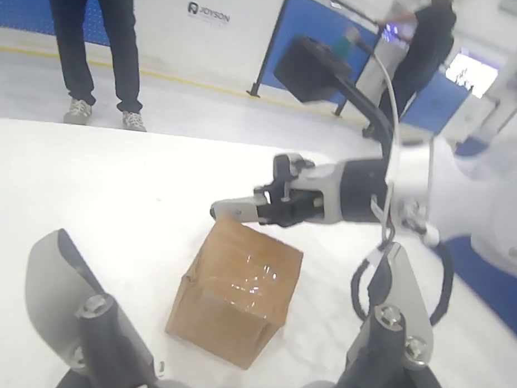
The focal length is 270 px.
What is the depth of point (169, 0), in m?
2.244
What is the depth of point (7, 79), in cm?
161.9
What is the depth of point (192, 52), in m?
2.610
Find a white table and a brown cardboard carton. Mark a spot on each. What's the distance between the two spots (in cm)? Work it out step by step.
White table: pixel (14, 188), depth: about 27.5 cm
Brown cardboard carton: pixel (236, 294), depth: about 17.9 cm
Offset across the image: about 25.9 cm
Depth offset = 27.5 - 17.9 = 9.6 cm
Straight-line distance = sqrt(offset across the image^2 + depth offset^2) = sqrt(25.9^2 + 9.6^2) = 27.6 cm
